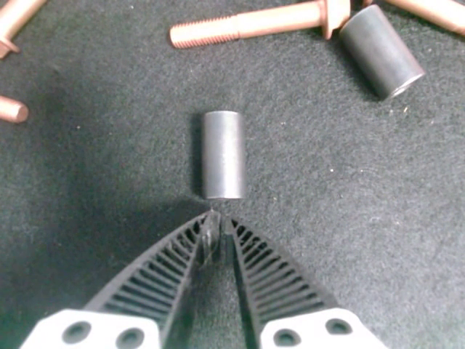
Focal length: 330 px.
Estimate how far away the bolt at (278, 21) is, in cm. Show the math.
Real size ≈ 7.8 cm
Edge pixels: (170, 29), (348, 17)
Size in the image = √((348 − 170)² + (29 − 17)²) = 178 px
Distance = focal length × real size ÷ size in the image = 330 × 7.8 ÷ 178 = 14.5 cm
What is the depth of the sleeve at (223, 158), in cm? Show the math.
Real size ≈ 3.6 cm
Edge pixels: (223, 110), (223, 198)
Size in the image = 198 − 110 = 88 px
Distance = focal length × real size ÷ size in the image = 330 × 3.6 ÷ 88 = 13.5 cm
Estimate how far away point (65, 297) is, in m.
0.145
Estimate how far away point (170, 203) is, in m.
0.146
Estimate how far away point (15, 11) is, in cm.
15.1
